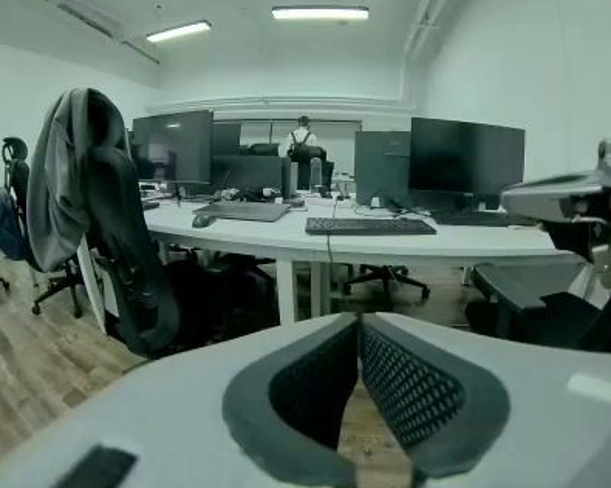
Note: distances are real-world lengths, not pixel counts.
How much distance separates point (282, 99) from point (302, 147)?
6.781ft

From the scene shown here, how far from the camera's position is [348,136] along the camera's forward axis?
3919mm

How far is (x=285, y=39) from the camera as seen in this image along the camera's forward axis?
9.777ft

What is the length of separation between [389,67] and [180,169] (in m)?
3.549

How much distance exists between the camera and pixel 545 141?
78.4cm

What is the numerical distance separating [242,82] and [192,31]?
4.163 feet

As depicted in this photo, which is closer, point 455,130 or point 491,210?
point 455,130

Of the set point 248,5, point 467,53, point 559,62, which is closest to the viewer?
point 559,62

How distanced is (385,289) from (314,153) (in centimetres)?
141.2

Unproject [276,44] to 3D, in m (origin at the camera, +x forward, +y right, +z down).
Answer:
(3.058, -0.654, -3.237)

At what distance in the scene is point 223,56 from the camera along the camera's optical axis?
10.939 feet

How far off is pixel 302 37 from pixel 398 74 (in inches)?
67.09

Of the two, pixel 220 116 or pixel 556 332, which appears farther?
pixel 220 116

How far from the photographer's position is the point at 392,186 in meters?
1.098

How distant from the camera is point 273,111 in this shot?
3.725 m

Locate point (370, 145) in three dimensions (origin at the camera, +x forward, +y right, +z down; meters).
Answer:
(1.250, 0.370, -0.577)

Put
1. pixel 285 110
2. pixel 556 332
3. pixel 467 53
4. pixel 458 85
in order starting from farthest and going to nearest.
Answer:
pixel 285 110, pixel 458 85, pixel 467 53, pixel 556 332

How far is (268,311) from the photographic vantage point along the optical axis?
5.749 ft

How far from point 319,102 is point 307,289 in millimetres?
3133

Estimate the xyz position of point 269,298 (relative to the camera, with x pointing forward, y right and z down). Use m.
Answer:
(1.882, -0.282, 0.431)

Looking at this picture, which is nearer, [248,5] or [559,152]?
[559,152]

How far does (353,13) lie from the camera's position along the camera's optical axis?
6.160 ft

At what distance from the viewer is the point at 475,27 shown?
1.241 meters
